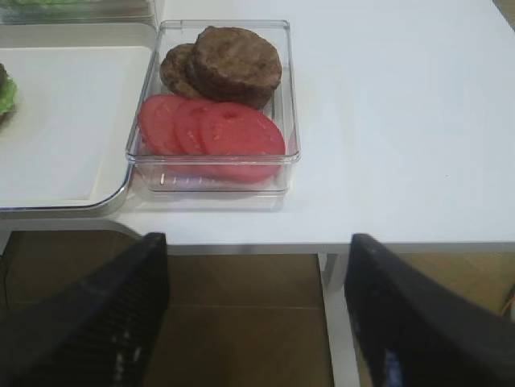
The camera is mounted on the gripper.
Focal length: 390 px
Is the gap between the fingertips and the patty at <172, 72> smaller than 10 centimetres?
no
